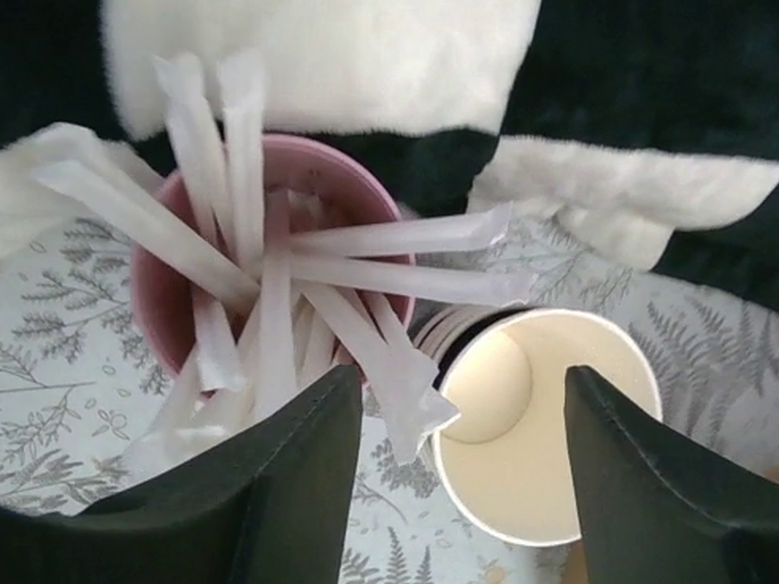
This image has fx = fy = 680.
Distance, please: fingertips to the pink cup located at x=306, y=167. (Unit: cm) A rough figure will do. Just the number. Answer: 16
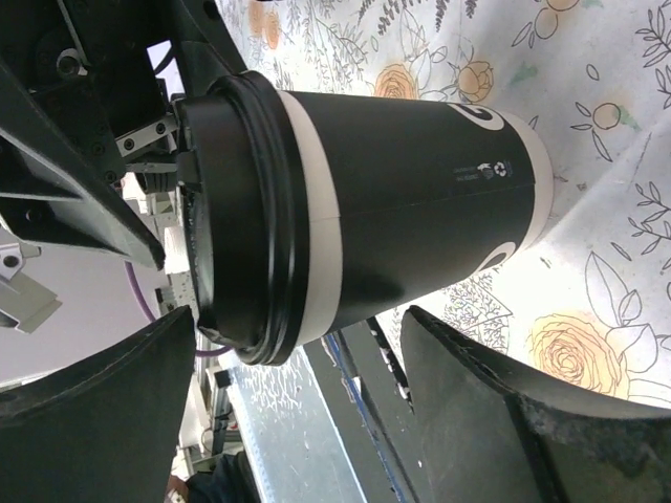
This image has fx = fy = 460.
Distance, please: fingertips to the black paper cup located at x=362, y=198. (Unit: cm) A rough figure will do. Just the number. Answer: 5
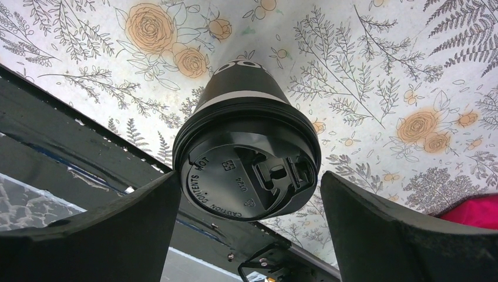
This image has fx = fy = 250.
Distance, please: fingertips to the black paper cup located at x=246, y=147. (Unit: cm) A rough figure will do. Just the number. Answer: 3
